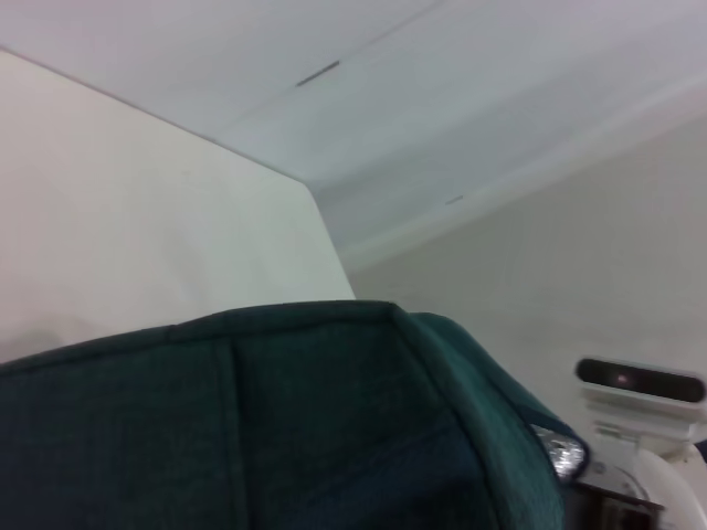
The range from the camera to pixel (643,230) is 135 centimeters.
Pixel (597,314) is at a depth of 138 centimeters.
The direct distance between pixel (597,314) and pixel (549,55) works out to 79 centimeters.
